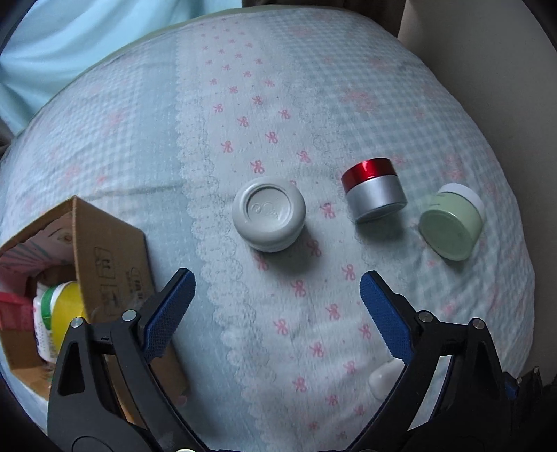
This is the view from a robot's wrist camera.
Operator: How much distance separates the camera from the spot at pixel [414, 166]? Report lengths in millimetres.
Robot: about 212 millimetres
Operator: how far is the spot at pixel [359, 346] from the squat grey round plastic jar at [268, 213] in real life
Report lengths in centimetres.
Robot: about 14.7 centimetres
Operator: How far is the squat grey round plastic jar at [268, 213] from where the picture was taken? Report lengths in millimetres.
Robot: about 151 millimetres
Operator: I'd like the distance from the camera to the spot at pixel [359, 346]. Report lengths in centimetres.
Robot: about 15.8 centimetres
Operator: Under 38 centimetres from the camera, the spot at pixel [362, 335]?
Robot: yes
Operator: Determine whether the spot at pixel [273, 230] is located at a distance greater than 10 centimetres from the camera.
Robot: yes
